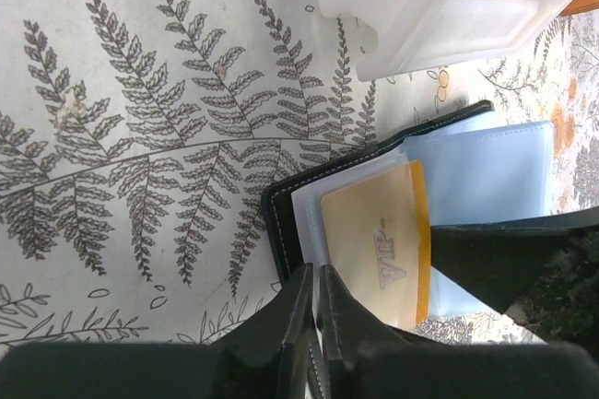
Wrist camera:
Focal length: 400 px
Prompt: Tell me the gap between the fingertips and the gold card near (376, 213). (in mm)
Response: Around 35 millimetres.

